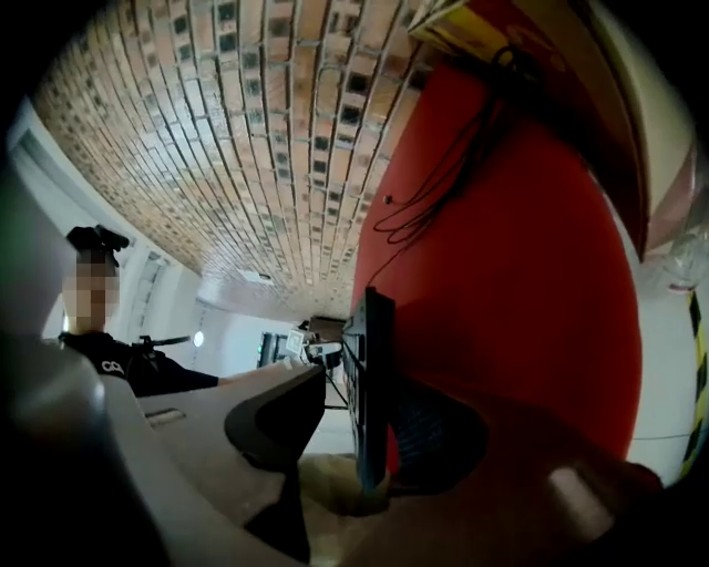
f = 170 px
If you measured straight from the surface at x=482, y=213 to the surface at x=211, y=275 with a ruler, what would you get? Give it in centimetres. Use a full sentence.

The direct distance between the surface at x=482, y=213 and the surface at x=211, y=275 works out to 234.1 cm.

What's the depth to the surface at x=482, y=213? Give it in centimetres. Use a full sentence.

Looking through the camera, the surface at x=482, y=213 is about 9.7 cm away.

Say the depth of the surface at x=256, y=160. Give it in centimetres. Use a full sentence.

The surface at x=256, y=160 lies at roughly 40.8 cm from the camera.

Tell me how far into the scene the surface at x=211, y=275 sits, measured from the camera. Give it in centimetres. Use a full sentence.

Along the camera's viewing axis, the surface at x=211, y=275 is 160.2 cm out.

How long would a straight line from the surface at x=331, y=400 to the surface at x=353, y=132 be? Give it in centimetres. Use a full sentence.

The estimated distance from the surface at x=353, y=132 to the surface at x=331, y=400 is 308.4 cm.

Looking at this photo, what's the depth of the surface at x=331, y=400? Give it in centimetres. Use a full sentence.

The picture puts the surface at x=331, y=400 at a depth of 240.7 cm.

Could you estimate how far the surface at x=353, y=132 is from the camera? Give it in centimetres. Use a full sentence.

In camera coordinates, the surface at x=353, y=132 has a depth of 33.5 cm.

